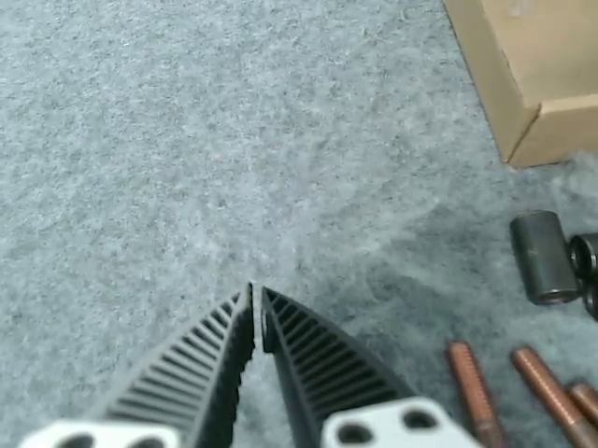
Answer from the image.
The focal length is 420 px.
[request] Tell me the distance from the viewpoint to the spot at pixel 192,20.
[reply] Around 9.7 inches.
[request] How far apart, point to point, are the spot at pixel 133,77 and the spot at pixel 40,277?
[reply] Around 4.6 inches.
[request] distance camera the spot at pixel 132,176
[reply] Around 8.2 inches.
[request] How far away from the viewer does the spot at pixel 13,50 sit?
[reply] Around 10.4 inches.
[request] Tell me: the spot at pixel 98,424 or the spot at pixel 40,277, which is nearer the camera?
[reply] The spot at pixel 98,424.
